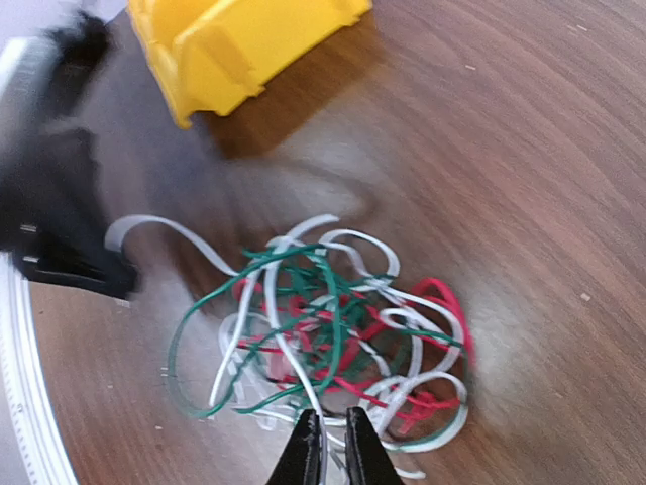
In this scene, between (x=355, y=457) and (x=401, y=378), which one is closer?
(x=355, y=457)

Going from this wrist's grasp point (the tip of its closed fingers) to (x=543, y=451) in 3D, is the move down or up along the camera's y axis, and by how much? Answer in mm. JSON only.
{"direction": "down", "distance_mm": 44}

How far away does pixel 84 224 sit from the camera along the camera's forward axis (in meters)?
0.129

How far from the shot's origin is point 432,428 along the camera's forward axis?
13.9 cm

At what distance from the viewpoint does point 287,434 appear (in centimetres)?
16.1

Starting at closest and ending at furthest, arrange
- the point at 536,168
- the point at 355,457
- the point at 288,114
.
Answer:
the point at 355,457 < the point at 536,168 < the point at 288,114

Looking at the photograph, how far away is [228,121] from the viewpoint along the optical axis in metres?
0.238

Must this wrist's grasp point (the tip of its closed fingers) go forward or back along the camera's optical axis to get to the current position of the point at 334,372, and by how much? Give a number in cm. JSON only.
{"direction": "forward", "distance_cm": 5.8}

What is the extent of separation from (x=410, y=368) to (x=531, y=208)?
99 millimetres

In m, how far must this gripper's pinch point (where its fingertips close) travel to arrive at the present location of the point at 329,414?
0.073

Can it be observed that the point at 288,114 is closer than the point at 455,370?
No

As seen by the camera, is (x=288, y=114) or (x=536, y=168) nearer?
(x=536, y=168)

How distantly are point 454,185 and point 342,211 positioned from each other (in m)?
0.062

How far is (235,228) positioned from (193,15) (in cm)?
20.4

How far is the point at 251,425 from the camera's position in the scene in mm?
169

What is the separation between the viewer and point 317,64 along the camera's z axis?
226 millimetres

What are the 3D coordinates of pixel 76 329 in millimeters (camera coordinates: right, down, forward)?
(-226, 80, 244)

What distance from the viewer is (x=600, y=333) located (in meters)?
0.123

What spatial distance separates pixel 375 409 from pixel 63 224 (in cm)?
16.7

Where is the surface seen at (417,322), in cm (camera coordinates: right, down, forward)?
(4.2, 3.9, 15.4)

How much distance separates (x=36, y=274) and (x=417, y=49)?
26.3cm

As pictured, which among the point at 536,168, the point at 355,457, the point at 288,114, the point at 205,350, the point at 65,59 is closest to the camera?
the point at 355,457

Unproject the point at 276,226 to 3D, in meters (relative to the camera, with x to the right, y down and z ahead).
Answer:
(-0.030, -0.008, 0.198)

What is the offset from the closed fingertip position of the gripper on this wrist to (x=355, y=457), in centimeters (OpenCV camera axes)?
(0.5, -0.6, -2.6)

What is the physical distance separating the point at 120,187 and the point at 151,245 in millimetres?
84

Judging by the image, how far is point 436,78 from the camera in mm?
190

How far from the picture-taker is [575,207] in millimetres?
143
